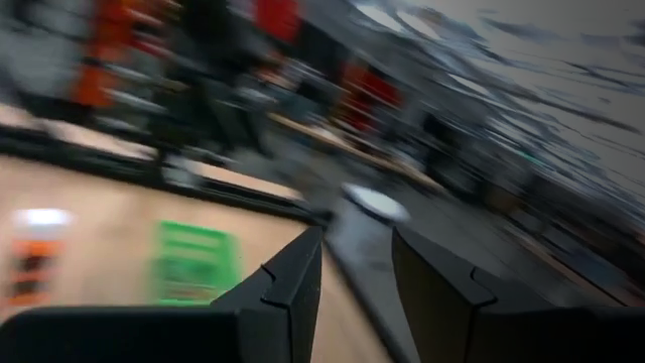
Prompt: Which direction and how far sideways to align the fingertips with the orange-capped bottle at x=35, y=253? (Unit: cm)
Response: left: 29.0 centimeters

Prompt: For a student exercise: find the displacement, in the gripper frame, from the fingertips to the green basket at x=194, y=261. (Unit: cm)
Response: left: 20.9 centimeters, down: 23.0 centimeters, forward: 32.5 centimeters

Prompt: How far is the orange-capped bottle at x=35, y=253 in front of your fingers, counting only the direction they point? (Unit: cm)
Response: 17.3 centimeters

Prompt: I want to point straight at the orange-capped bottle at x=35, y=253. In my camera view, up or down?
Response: down

